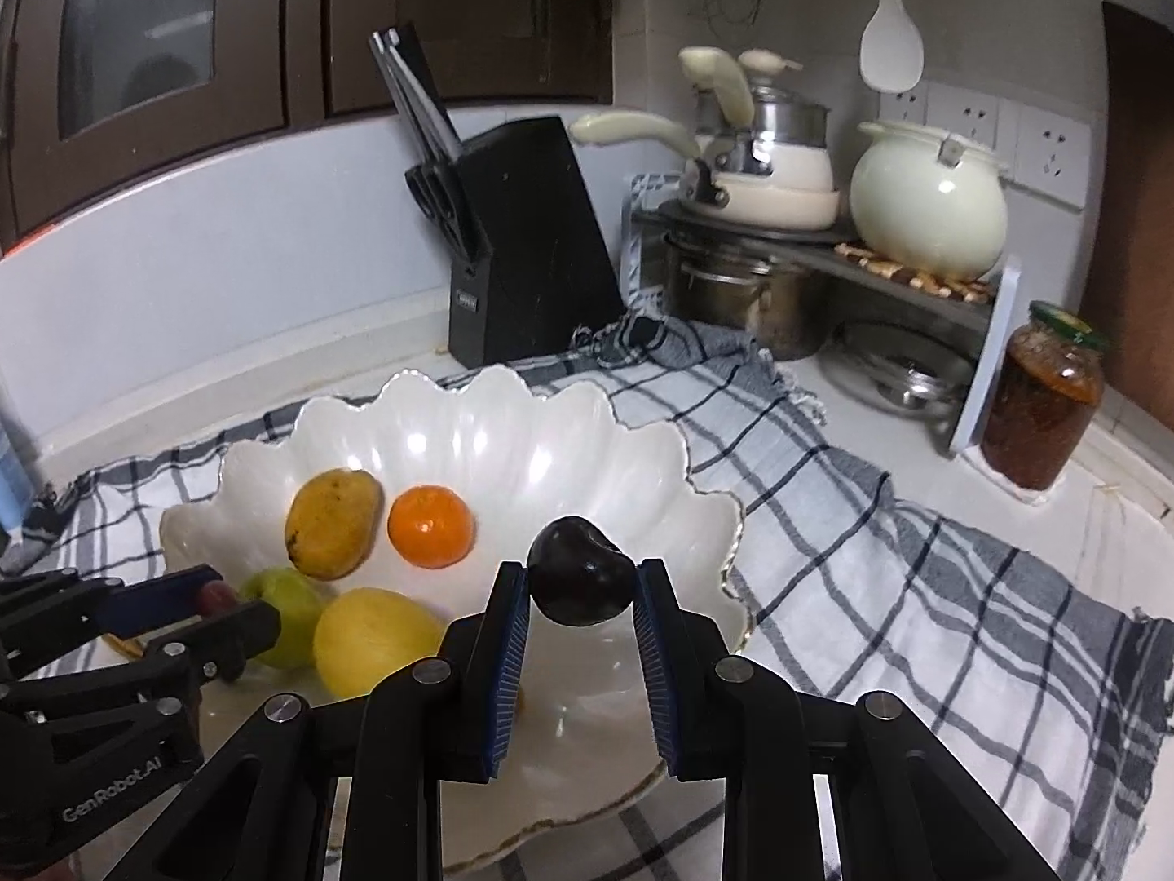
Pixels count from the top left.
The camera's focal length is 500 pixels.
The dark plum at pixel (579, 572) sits 112 mm from the camera.
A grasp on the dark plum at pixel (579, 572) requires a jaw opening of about 27 mm.
